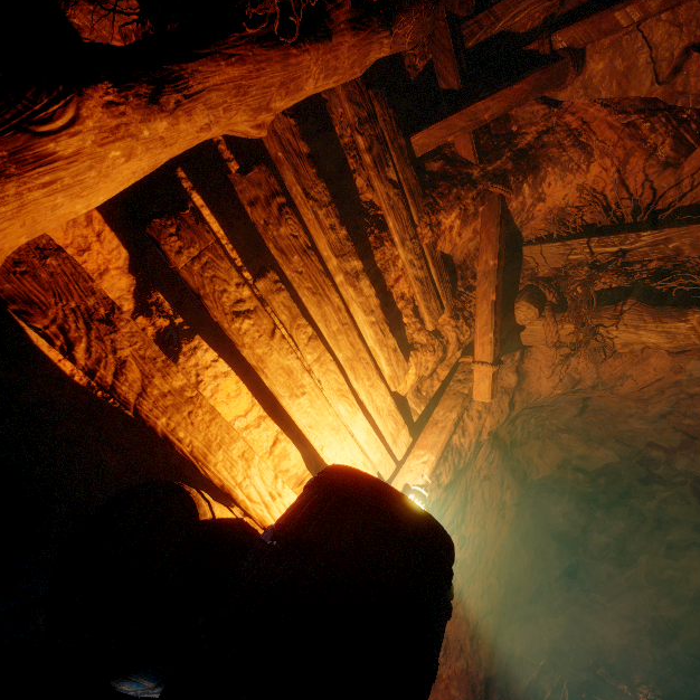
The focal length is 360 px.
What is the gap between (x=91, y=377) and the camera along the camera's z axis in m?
1.36

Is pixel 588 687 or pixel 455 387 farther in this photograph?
pixel 588 687

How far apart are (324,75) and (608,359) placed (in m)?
4.13

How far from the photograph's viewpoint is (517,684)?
7.04 meters

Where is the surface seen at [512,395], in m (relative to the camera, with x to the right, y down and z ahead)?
(1.99, 0.56, 4.34)

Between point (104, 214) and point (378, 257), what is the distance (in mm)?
1717

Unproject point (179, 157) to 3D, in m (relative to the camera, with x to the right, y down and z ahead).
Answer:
(-0.92, -1.04, 1.95)

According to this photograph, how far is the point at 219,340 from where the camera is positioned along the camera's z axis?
2171 mm

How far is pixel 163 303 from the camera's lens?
2055mm

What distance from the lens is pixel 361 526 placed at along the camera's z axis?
1.15m

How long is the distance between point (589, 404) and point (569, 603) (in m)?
6.10

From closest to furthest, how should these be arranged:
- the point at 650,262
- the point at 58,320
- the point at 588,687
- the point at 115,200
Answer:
the point at 58,320
the point at 115,200
the point at 650,262
the point at 588,687

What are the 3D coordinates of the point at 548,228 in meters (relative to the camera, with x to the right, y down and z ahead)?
(1.88, -1.15, 3.38)

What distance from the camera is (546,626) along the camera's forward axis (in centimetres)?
772

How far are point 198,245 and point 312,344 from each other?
0.83m

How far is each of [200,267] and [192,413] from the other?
0.66m

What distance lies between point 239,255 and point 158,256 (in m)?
0.45

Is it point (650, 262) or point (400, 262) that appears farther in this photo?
point (650, 262)

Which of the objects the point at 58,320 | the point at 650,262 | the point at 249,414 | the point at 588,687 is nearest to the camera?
the point at 58,320

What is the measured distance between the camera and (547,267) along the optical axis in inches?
139

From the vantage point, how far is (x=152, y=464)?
2.01 meters

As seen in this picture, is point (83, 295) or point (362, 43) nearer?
point (83, 295)

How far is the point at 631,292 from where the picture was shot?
3428mm
